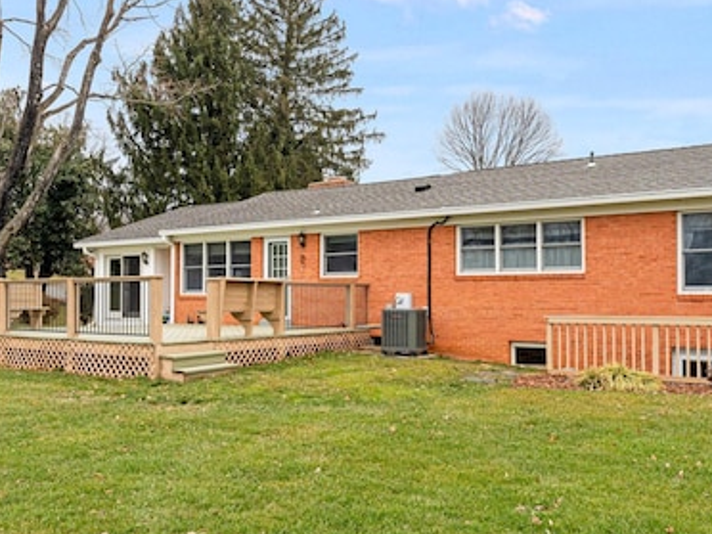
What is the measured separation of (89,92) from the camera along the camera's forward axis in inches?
769

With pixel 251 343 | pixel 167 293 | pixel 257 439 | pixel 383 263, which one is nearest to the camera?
pixel 257 439

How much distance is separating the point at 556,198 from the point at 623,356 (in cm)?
305

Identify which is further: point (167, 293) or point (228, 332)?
point (167, 293)

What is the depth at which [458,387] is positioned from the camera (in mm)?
9077

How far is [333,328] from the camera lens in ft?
43.3

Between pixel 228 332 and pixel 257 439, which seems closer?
pixel 257 439

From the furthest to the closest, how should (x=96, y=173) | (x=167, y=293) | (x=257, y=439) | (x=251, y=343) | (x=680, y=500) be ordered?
(x=96, y=173) > (x=167, y=293) > (x=251, y=343) > (x=257, y=439) > (x=680, y=500)

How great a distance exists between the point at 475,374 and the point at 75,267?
2200 cm

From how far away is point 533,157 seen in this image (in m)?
35.3

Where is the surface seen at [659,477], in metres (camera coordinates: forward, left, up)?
(4.91, -2.25, -1.57)

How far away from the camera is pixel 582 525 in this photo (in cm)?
393

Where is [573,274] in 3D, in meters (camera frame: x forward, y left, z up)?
(11.90, -3.88, -0.15)

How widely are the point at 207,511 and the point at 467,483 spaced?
1.85m

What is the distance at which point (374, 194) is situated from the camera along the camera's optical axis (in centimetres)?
1611

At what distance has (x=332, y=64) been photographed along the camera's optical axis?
35165 millimetres

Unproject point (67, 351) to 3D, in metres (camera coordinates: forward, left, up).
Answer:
(11.22, 4.91, -1.44)

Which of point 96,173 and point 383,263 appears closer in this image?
point 383,263

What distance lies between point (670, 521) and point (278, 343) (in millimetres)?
8386

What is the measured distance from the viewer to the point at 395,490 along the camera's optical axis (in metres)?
4.61

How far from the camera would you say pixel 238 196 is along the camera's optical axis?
30.3 metres

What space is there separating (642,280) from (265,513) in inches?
355

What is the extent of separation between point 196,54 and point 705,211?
81.0ft
